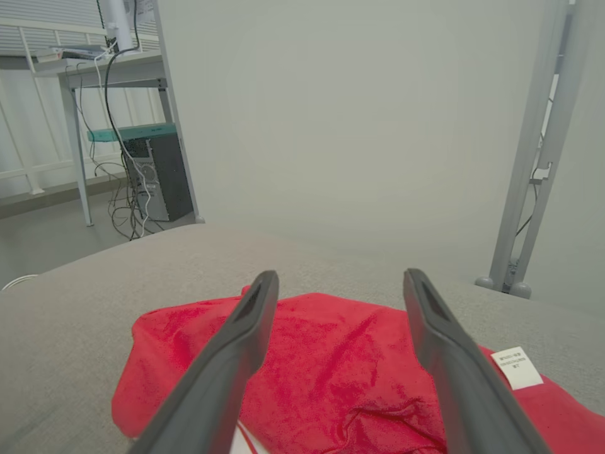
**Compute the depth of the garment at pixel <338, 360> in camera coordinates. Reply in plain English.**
The estimated depth of the garment at pixel <338, 360> from the camera is 234 millimetres.

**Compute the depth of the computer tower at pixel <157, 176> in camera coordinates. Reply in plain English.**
The estimated depth of the computer tower at pixel <157, 176> from the camera is 1415 millimetres.

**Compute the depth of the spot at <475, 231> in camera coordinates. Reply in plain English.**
The estimated depth of the spot at <475, 231> from the camera is 620 millimetres.

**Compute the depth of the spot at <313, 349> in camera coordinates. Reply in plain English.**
The estimated depth of the spot at <313, 349> from the camera is 241 millimetres.

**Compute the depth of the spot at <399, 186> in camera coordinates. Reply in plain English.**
The estimated depth of the spot at <399, 186> from the camera is 688 millimetres.

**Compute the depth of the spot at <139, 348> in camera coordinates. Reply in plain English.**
The estimated depth of the spot at <139, 348> from the camera is 262 millimetres.

